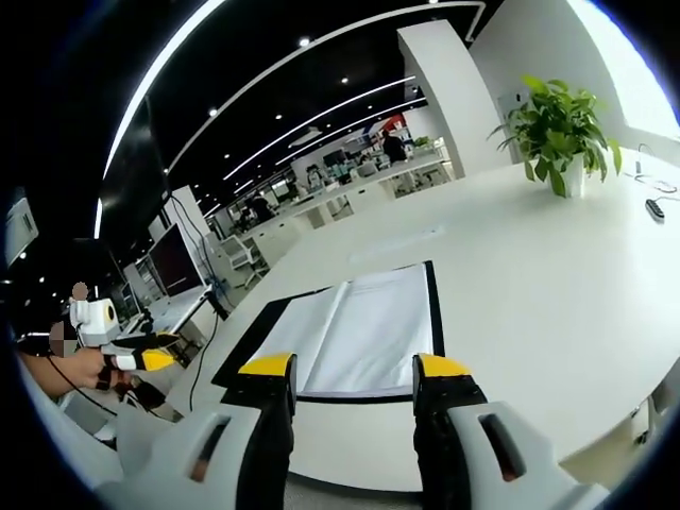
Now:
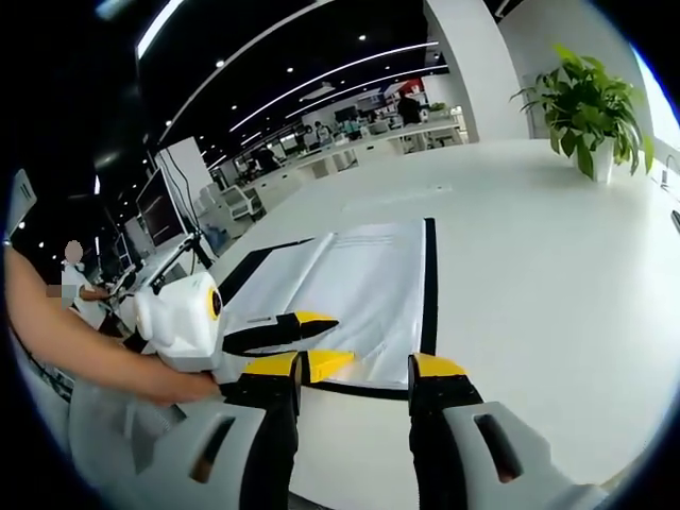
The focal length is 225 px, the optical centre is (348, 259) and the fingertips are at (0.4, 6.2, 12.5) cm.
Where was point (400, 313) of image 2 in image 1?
[413, 341]
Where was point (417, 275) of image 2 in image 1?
[423, 310]
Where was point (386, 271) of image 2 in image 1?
[398, 310]
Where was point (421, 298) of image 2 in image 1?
[429, 327]
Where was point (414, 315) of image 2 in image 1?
[425, 340]
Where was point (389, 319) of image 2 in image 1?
[405, 345]
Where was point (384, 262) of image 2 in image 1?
[395, 303]
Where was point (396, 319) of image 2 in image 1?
[410, 344]
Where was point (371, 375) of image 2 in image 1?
[388, 386]
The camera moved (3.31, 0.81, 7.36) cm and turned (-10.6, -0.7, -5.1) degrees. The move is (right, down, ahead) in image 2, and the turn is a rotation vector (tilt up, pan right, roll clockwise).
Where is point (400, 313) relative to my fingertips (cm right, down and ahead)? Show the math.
In image 1: (413, 341)
Lens distortion: too large to triangulate
Depth by eye ≈ 22.7 cm
Right of the camera ≈ 5.4 cm
Down from the camera ≈ 5.6 cm
Offset = (right, down, depth) − fingertips = (5.4, 5.6, 22.7) − (0.4, 6.2, 12.5) = (5.0, -0.6, 10.2) cm
Between the fingers? no
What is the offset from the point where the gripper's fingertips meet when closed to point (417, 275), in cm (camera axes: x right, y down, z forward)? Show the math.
In image 1: (423, 310)
Lens distortion: small
Corrected for the turn = (423, 310) rotated by (10.6, 0.7, 5.1) degrees = (421, 274)
Parallax in x = 421 − 417 = 4 px, too small to triangulate
Depth by eye ≈ 26.9 cm
Right of the camera ≈ 8.4 cm
Down from the camera ≈ 1.9 cm
Offset = (right, down, depth) − fingertips = (8.4, 1.9, 26.9) − (0.4, 6.2, 12.5) = (8.0, -4.3, 14.4) cm
Between the fingers? no
